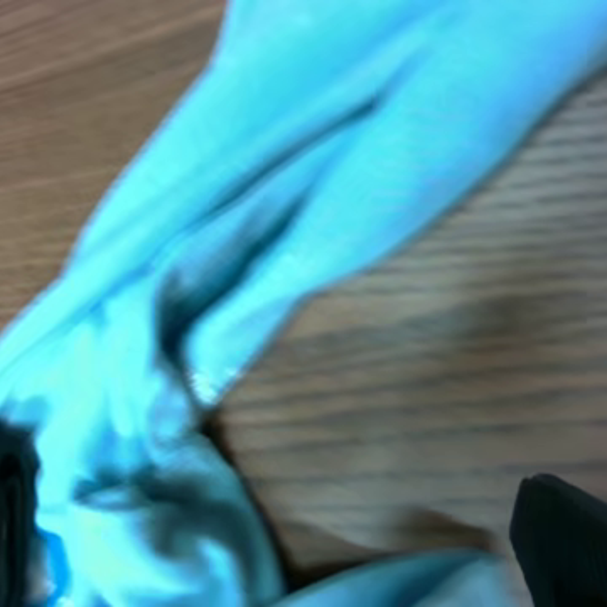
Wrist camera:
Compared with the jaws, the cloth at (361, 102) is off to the right.
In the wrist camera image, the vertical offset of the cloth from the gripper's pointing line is 2.3 in up.
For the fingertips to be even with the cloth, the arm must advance 3.9 in.
